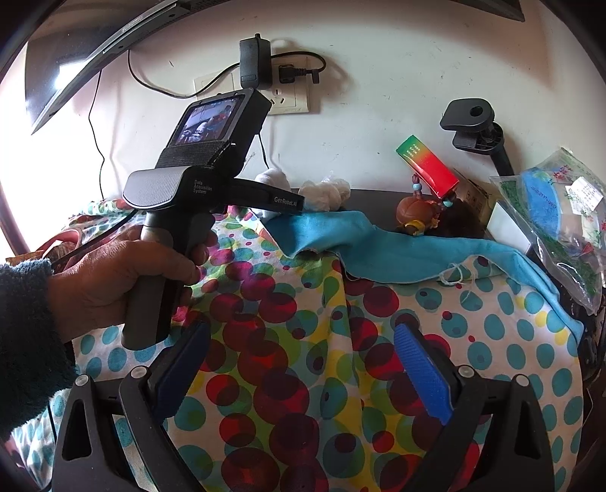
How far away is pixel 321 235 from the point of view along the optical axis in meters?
0.21

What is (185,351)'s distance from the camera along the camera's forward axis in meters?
0.08

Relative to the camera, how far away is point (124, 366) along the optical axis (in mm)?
138

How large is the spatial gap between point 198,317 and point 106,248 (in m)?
0.10

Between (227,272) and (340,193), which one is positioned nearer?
(227,272)

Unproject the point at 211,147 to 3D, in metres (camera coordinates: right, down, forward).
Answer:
(-0.061, -0.074, 0.135)

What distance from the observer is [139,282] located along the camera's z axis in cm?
12.6

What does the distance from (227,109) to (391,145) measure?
24.2 centimetres

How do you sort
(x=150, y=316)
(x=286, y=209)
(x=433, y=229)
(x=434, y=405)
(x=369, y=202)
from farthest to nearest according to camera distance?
(x=369, y=202) → (x=433, y=229) → (x=286, y=209) → (x=150, y=316) → (x=434, y=405)

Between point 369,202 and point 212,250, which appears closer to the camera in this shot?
point 212,250

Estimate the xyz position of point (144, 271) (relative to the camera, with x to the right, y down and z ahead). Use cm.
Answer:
(-9.5, 0.9, 11.7)

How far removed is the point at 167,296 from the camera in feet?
0.47

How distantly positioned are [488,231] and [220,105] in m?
0.36

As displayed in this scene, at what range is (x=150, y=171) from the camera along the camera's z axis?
4.90 inches

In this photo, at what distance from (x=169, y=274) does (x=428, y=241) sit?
0.776ft

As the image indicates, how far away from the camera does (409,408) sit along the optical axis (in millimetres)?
111

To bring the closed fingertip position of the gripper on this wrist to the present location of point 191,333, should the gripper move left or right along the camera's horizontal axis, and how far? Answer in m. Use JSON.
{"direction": "left", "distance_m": 0.051}

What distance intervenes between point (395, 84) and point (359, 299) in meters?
0.28

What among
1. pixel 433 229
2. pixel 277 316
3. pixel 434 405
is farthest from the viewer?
pixel 433 229

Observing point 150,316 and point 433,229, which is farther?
point 433,229

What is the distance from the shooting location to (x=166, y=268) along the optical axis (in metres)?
0.13

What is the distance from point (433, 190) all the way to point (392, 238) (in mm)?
69

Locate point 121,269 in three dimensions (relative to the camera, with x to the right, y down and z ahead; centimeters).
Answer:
(-10.4, 0.7, 10.4)

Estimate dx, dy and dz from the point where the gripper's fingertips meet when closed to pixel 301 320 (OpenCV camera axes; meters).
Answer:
(-0.002, 0.011, 0.042)

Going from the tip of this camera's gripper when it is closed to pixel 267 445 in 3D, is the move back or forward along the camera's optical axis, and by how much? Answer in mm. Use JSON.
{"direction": "back", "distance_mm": 27}

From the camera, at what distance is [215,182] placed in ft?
0.43

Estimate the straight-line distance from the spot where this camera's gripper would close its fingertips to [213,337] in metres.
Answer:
0.08
